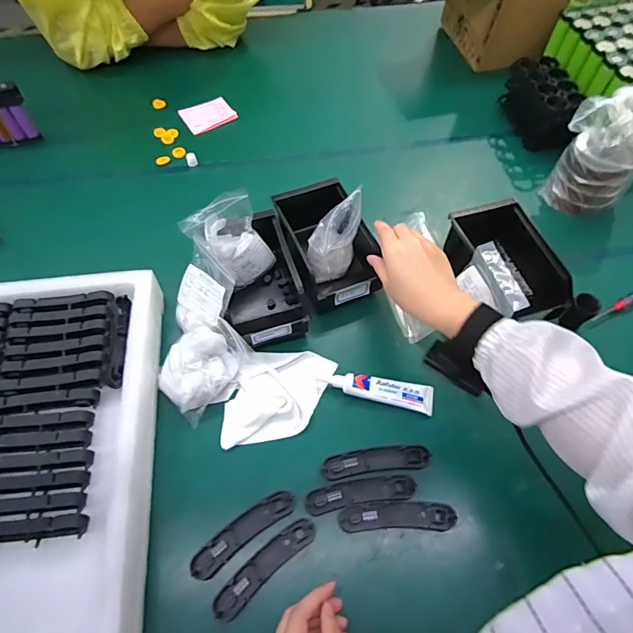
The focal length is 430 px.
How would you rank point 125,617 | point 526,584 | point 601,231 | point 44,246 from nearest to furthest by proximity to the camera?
point 125,617 < point 526,584 < point 44,246 < point 601,231

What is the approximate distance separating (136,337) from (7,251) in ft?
0.921

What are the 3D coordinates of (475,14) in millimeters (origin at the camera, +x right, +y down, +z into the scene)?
(324, -615, 870)

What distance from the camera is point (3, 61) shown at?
918 millimetres

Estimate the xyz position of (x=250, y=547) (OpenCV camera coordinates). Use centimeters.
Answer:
(-7.0, 24.5, 45.2)

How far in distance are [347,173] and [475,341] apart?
44.0cm

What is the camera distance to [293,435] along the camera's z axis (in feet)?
1.694

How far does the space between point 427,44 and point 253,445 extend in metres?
1.005

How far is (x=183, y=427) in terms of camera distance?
1.697ft

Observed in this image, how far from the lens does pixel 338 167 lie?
754 millimetres

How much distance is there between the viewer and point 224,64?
0.929 meters

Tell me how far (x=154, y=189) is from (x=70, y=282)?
228 millimetres

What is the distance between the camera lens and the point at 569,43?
29.25 inches

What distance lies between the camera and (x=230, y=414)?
1.721 feet

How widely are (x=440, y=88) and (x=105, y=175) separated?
715 mm

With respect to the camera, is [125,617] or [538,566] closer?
[125,617]

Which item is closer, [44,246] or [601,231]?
[44,246]

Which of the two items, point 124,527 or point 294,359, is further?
point 294,359

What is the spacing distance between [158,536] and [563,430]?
42.5 centimetres

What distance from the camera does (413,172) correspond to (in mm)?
755

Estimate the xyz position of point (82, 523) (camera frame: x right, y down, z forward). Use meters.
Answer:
(-0.239, 0.212, 0.437)

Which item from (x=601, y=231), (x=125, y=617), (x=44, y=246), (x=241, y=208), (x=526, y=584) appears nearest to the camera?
(x=125, y=617)

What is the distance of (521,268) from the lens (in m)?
0.630
